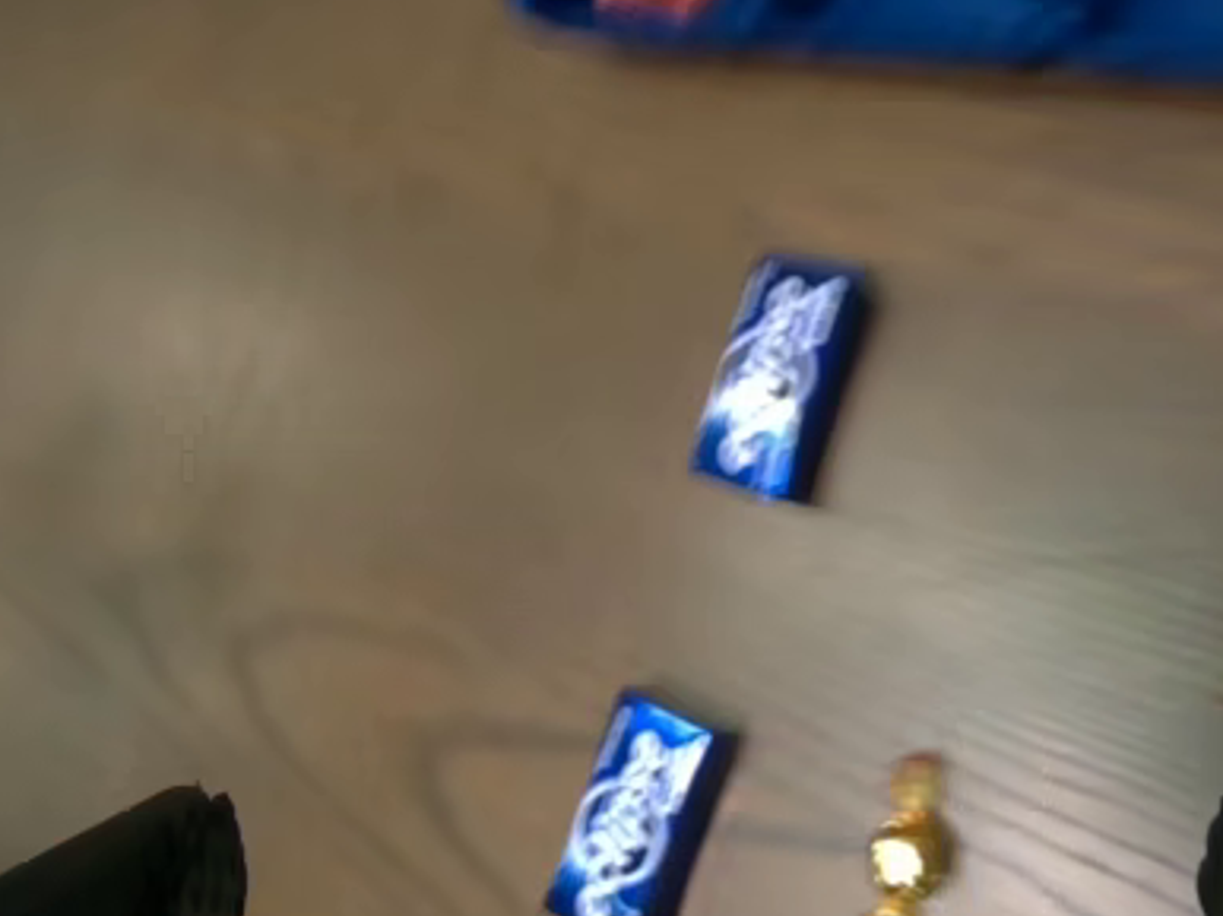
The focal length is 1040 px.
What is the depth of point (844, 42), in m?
0.350
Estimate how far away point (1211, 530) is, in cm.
28.8
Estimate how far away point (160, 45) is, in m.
0.544
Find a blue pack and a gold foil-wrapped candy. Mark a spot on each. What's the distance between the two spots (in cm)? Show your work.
Blue pack: at (784, 369), depth ~ 32.4 cm
Gold foil-wrapped candy: at (910, 844), depth ~ 30.0 cm
Difference in the image plane ~ 14.5 cm
Depth difference = 32.4 - 30.0 = 2.4 cm
Straight-line distance = sqrt(difference in the image plane**2 + depth difference**2) = sqrt(14.5**2 + 2.4**2) = 14.7 cm
